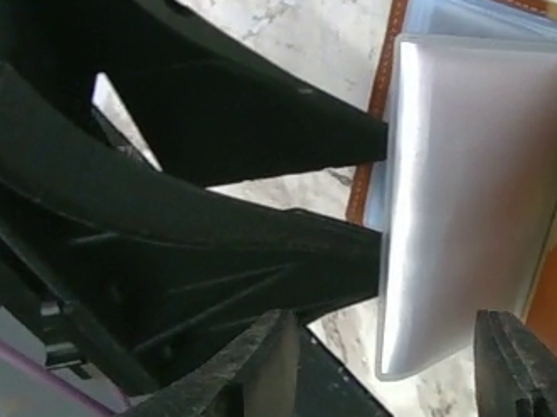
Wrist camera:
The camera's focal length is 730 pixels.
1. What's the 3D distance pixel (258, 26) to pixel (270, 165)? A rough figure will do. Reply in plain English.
The distance from pixel (258, 26) to pixel (270, 165) is 0.11 meters.
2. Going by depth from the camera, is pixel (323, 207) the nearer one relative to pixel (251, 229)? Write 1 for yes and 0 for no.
0
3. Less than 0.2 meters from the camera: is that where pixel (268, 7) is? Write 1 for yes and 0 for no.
0
